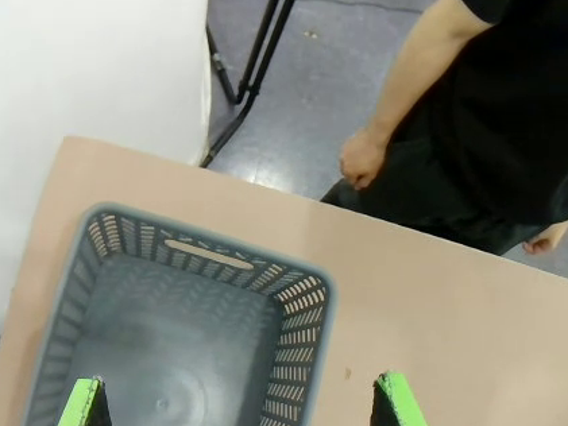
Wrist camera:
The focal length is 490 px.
Determine whether the table located at (404, 312) is located at a distance greater than 40 cm from the camera. (Y/N)
Y
Need depth of pixel (51, 256) from the camera. In cm, please. Digits only.
47.3
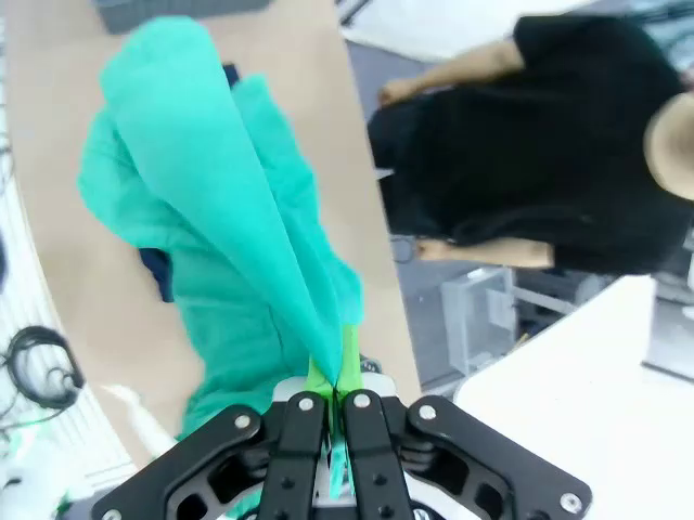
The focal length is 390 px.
Determine whether pixel (539, 262) is located at a distance greater than 31 cm from the camera. (Y/N)
Y
Need depth of pixel (567, 41) from the camera. In cm, please. Digits only.
48.2
